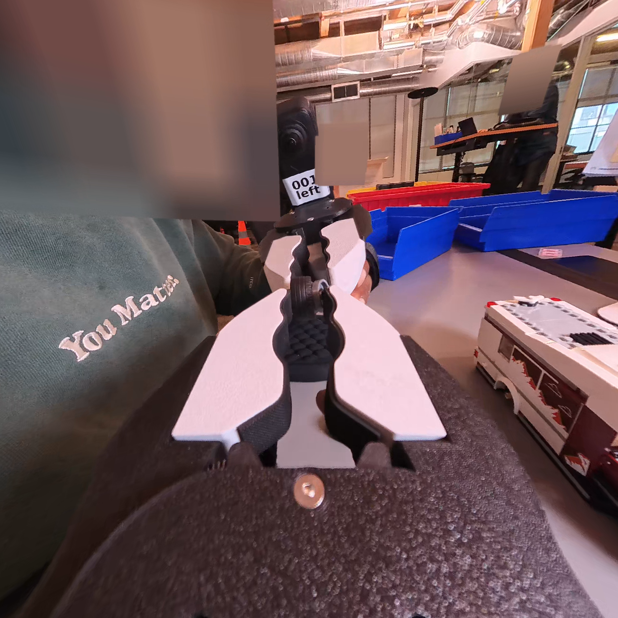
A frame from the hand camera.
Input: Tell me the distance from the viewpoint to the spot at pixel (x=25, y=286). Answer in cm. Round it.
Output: 15
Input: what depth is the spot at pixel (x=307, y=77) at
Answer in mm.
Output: 4941
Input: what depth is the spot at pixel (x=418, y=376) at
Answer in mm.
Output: 79
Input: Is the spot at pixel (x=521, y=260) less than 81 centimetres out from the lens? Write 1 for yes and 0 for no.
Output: 1
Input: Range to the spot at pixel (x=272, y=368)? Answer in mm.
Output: 82
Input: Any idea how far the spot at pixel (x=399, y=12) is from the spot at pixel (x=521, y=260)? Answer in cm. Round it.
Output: 561
